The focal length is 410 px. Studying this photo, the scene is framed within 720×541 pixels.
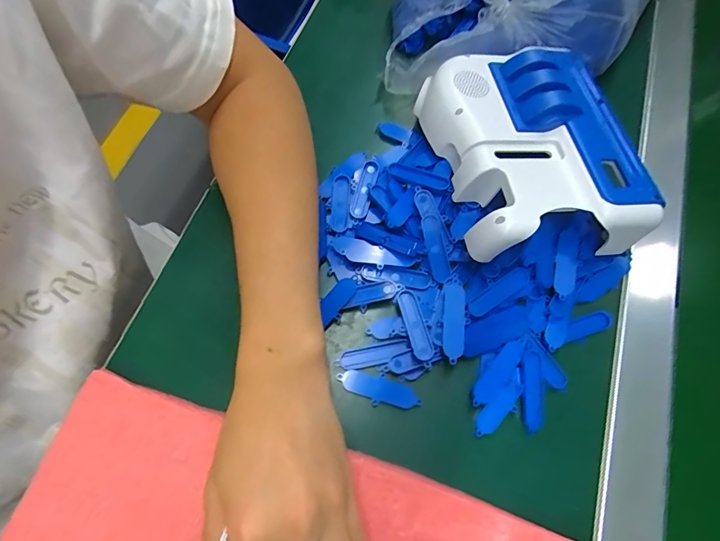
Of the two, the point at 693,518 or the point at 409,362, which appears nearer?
the point at 409,362

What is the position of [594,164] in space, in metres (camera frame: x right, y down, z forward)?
(0.169, -0.076, 0.292)

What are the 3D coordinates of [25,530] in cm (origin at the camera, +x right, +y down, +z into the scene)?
(-19.7, 15.3, 24.0)

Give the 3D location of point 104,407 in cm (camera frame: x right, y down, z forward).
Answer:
(-16.8, 9.0, 26.6)

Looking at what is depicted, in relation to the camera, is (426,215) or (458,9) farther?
(458,9)

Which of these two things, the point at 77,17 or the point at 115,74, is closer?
the point at 77,17

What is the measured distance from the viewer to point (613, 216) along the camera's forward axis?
0.876 ft

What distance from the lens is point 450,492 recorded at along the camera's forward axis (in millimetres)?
255

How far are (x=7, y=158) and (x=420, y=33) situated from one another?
0.343m

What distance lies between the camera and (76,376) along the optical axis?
30.3cm

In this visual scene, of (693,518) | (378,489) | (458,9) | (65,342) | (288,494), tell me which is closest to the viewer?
(288,494)

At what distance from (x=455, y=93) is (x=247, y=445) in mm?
279

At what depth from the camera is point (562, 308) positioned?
298 millimetres

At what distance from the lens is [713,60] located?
0.459 metres

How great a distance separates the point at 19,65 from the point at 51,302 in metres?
0.149

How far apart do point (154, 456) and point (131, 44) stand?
0.243m

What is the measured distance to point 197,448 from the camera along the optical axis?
25.9cm

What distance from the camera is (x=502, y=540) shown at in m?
0.243

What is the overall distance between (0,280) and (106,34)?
0.541 feet

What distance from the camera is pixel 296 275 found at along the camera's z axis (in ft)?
0.862

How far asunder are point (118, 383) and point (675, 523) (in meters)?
0.920

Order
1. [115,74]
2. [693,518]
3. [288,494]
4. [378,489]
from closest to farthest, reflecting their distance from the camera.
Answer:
[288,494]
[115,74]
[378,489]
[693,518]

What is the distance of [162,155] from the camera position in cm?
62.4
